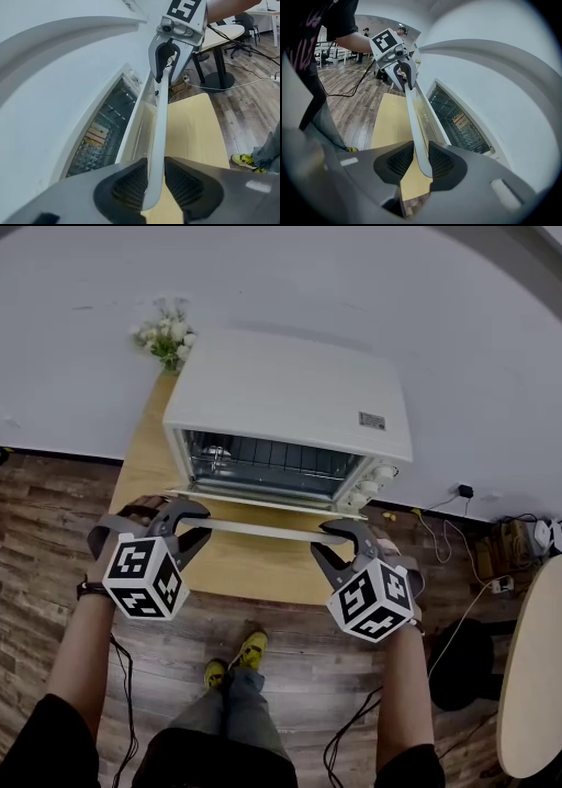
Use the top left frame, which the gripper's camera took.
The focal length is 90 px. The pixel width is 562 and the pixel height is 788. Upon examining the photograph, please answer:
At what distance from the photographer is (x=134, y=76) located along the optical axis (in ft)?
1.105

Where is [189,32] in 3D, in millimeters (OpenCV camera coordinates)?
(93, -160, 139)

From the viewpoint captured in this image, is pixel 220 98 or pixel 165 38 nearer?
pixel 165 38

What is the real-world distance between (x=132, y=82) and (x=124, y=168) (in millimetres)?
300

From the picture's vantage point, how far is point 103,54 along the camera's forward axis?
768 mm

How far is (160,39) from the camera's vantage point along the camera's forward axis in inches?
7.20

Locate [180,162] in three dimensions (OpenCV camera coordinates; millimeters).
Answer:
(42, 55, 89)

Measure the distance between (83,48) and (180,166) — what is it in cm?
91.6

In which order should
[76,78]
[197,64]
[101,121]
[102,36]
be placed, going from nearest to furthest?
[101,121] < [76,78] < [102,36] < [197,64]

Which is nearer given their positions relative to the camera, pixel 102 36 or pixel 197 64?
pixel 102 36

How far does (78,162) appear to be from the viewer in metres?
0.332

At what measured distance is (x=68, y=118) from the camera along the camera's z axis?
46.3 cm

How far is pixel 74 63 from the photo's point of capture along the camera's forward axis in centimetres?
54.9

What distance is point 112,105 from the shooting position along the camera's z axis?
439mm

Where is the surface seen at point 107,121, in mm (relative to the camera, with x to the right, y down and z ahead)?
(-175, 52, 502)

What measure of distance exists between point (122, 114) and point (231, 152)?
3.242 feet

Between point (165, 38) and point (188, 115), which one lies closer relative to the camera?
point (165, 38)

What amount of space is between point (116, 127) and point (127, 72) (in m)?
0.320

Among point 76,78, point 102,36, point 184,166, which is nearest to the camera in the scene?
point 184,166

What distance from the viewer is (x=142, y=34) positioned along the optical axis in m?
1.647

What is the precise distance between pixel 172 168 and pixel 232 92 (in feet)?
4.857

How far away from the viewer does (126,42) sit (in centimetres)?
111.5

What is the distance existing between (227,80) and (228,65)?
0.567 m
